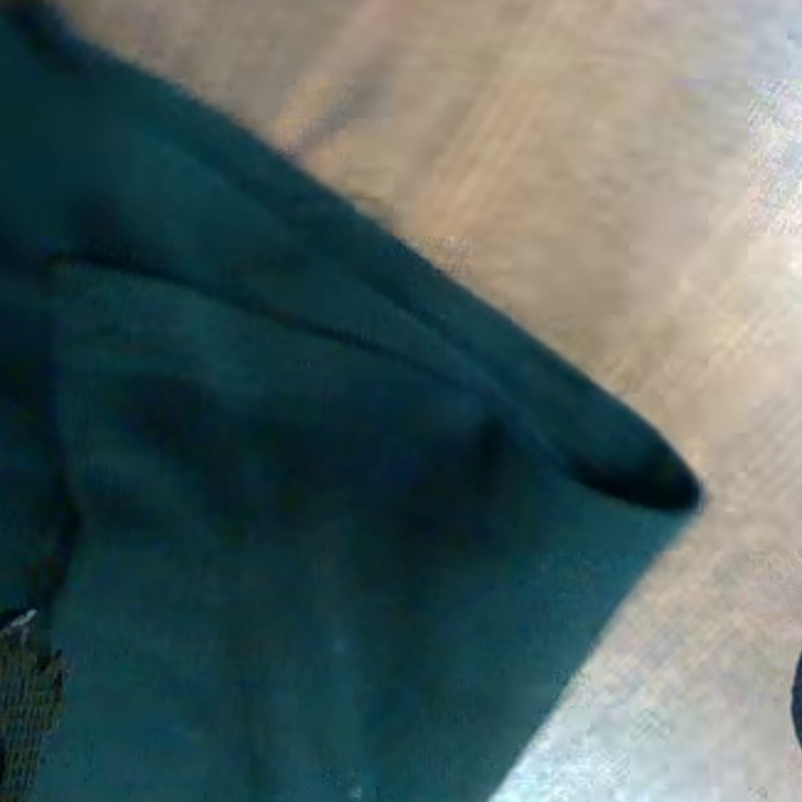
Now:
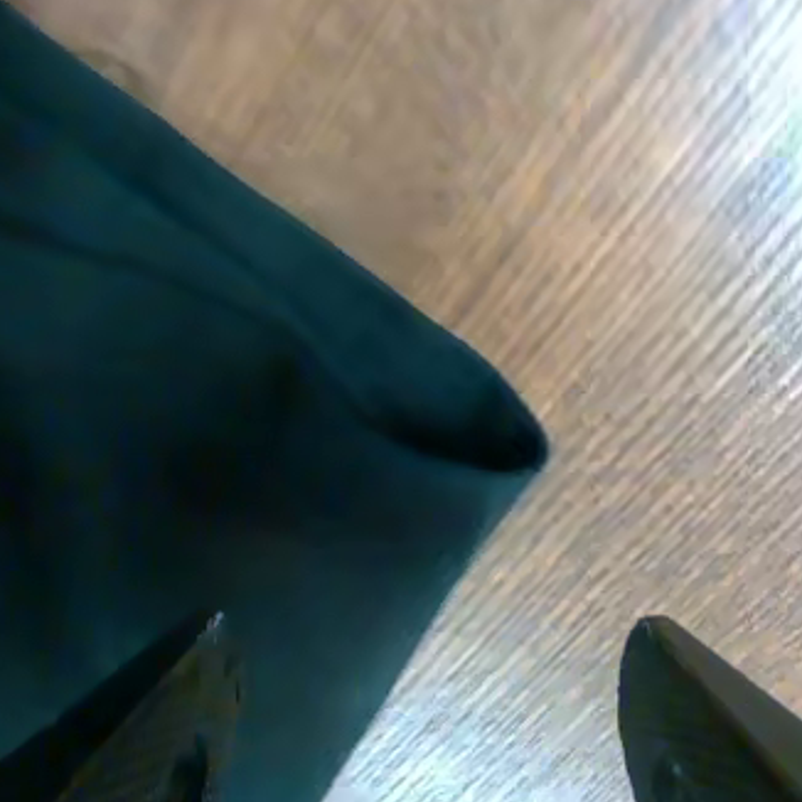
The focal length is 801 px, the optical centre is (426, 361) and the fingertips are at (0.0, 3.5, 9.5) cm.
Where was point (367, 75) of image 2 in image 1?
[563, 205]
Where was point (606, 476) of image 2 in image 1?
[749, 518]
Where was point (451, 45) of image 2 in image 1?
[629, 184]
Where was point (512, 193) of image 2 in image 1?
[675, 293]
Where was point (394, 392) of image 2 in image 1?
[578, 445]
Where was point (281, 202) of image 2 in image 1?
[491, 301]
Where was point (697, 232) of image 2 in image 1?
out of view
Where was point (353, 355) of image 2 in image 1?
[544, 416]
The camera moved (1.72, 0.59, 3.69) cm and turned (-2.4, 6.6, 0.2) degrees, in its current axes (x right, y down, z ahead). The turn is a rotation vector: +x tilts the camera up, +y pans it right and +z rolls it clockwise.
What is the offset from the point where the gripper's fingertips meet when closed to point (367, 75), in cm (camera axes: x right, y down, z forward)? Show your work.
Same point in image 1: (563, 205)
Lens distortion: small
Without the rotation = (563, 205) rotated by (2.4, -6.6, -0.2) degrees = (470, 172)
Disparity in x = 470 - 367 = 103 px
Pixels from centre = 470 - 426 = 44 px
Depth = (focal length * move right - pixels from centre * move ahead) / disparity = (801 * 1.72 - 44 * 3.69) / 103 = (1377.72 - 162.36) / 103 = 1215.36 / 103 = 11.8 cm
Right of the camera = (x - centre x) * depth / focal length = (367 - 426) * 11.8 / 801 = -0.9 cm
Down from the camera = (y - centre y) * depth / focal length = (75 - 361) * 11.8 / 801 = -4.2 cm
Offset = (right, down, depth) - fingertips = (-0.9, -4.2, 11.8) - (0.0, 3.5, 9.5) = (-0.9, -7.7, 2.3) cm
Between the fingers? no
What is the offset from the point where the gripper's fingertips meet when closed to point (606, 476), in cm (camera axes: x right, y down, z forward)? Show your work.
Same point in image 1: (749, 518)
Lens distortion: small
Without the rotation = (749, 518) rotated by (2.4, -6.6, -0.2) degrees = (645, 477)
Disparity in x = 645 - 606 = 39 px
Pixels from centre = 645 - 426 = 219 px
Depth = (focal length * move right - pixels from centre * move ahead) / disparity = (801 * 1.72 - 219 * 3.69) / 39 = (1377.72 - 808.11) / 39 = 569.61 / 39 = 14.6 cm
Right of the camera = (x - centre x) * depth / focal length = (606 - 426) * 14.6 / 801 = 3.3 cm
Down from the camera = (y - centre y) * depth / focal length = (476 - 361) * 14.6 / 801 = 2.1 cm
Offset = (right, down, depth) - fingertips = (3.3, 2.1, 14.6) - (0.0, 3.5, 9.5) = (3.3, -1.4, 5.1) cm
Between the fingers? no
